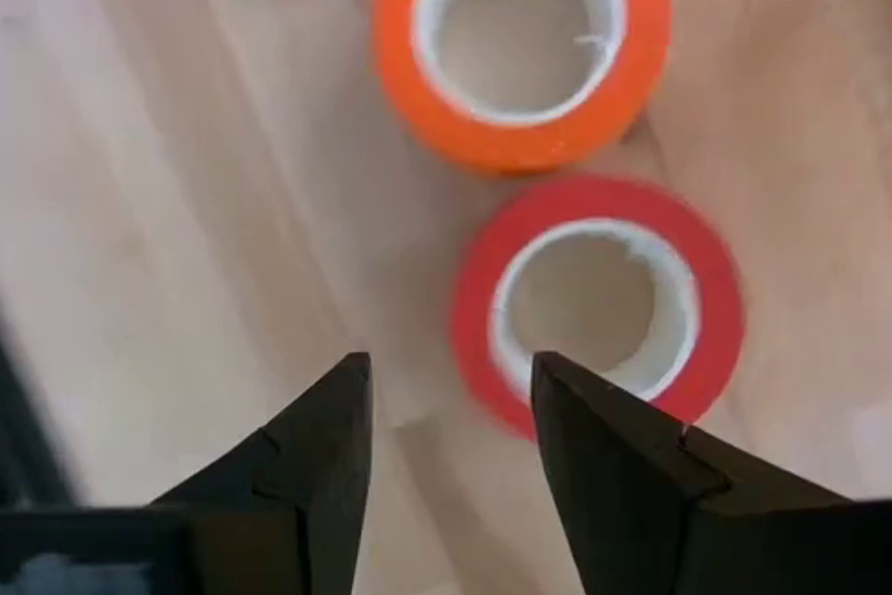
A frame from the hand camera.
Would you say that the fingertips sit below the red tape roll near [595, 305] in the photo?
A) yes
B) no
A)
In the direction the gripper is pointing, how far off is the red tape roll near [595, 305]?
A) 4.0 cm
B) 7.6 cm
A)
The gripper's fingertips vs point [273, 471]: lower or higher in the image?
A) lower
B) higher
B)
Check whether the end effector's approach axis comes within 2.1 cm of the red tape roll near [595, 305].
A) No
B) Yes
A)
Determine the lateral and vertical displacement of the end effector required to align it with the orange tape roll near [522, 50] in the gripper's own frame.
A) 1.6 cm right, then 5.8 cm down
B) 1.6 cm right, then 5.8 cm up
B)
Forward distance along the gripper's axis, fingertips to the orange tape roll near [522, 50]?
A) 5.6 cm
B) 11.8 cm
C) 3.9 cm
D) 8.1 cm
A)
